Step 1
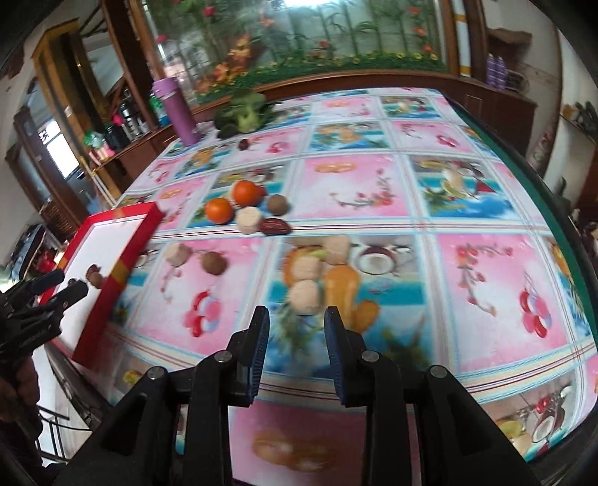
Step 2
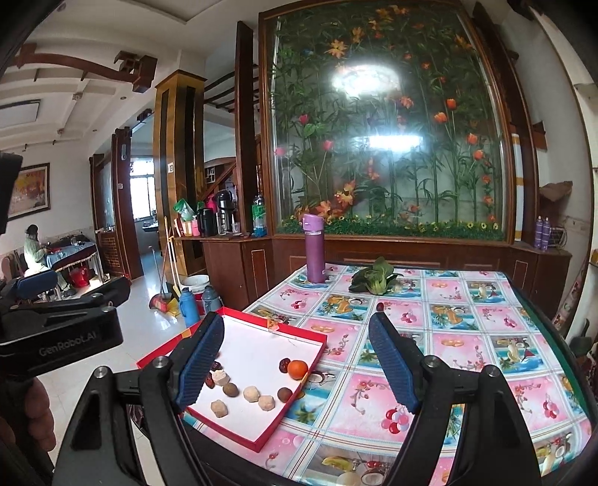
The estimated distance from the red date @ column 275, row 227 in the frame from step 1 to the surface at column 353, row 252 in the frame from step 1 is 3 inches.
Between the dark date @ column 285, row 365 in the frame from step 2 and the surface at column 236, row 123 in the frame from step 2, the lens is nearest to the dark date @ column 285, row 365 in the frame from step 2.
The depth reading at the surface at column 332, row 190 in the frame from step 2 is 61 inches.
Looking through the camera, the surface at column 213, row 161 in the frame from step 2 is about 218 inches away.
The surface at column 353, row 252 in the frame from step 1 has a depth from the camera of 8 inches.
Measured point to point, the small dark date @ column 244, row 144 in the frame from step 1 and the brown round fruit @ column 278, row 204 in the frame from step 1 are 9 inches apart.
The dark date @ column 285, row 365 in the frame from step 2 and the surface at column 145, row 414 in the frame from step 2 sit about 13 inches from each other.
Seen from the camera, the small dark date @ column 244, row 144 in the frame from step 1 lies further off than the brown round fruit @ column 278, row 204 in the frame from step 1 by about 6 inches.
